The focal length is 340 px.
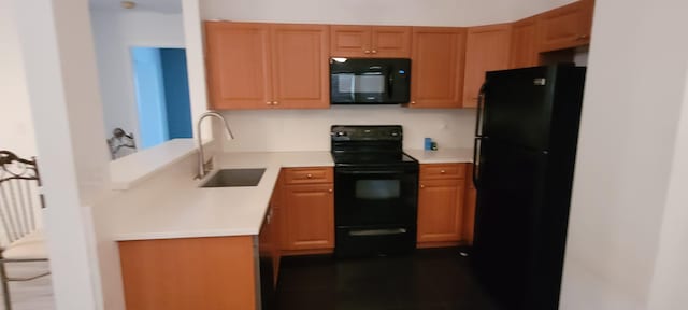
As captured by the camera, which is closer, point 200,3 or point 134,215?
point 134,215

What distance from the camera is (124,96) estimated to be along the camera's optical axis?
443 cm

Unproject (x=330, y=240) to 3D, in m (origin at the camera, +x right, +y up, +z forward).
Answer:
(-0.12, -0.76, 3.04)

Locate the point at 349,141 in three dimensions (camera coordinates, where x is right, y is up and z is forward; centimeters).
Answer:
(6, 14, 344)

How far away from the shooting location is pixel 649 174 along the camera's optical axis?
1354mm

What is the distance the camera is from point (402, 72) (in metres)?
3.11

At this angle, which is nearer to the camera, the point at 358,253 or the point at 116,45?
the point at 358,253

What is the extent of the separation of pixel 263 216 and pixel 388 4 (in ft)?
8.26

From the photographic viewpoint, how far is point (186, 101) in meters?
5.86

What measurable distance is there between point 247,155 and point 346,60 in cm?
130

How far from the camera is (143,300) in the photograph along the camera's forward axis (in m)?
1.55

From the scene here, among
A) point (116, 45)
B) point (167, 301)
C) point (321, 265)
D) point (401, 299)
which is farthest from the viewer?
point (116, 45)

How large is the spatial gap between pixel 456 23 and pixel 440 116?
0.93 metres

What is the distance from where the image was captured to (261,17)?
3.21 metres

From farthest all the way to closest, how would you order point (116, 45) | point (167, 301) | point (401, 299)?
1. point (116, 45)
2. point (401, 299)
3. point (167, 301)

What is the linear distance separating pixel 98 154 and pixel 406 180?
2233 millimetres

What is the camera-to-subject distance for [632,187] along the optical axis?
1.43 metres

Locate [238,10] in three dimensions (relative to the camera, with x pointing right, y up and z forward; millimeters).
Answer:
(-984, 1343, 3180)

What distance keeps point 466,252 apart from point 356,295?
1209 mm

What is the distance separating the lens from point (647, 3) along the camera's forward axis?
4.46ft

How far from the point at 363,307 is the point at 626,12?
7.09ft

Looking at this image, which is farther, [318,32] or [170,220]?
[318,32]

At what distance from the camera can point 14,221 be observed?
2393mm
